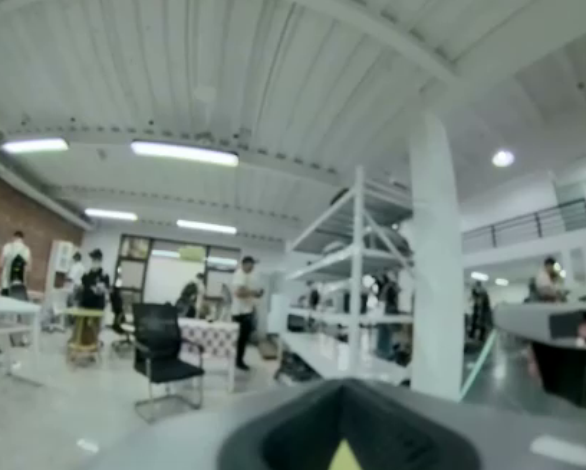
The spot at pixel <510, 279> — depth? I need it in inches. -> about 168 in
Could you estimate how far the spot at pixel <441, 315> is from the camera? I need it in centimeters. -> about 98 cm
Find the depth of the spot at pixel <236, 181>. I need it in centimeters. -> about 347 cm
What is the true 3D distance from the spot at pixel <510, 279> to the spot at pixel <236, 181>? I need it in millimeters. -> about 7452 mm
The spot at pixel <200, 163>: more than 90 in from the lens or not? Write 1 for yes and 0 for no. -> 1
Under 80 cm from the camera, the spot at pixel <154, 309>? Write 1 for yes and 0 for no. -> 0
